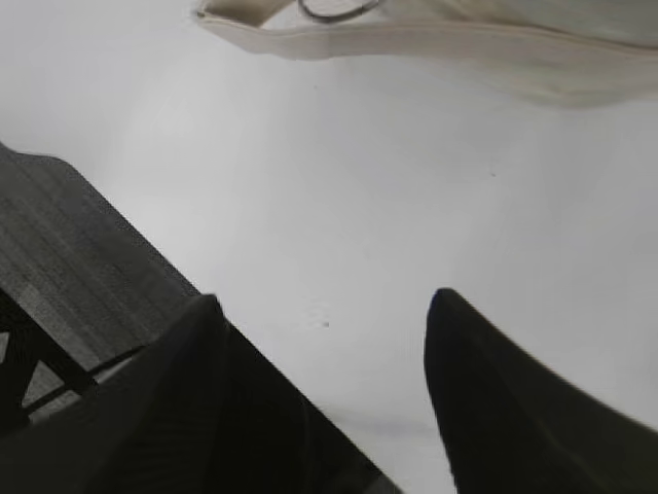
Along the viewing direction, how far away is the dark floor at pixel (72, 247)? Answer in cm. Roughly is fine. 121 cm
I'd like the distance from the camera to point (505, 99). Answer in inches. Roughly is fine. 8 in
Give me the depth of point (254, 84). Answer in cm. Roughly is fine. 27 cm
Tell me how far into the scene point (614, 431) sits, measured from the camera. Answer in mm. 66 mm
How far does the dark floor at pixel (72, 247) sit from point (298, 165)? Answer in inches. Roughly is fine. 45 in
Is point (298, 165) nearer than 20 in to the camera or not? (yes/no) yes
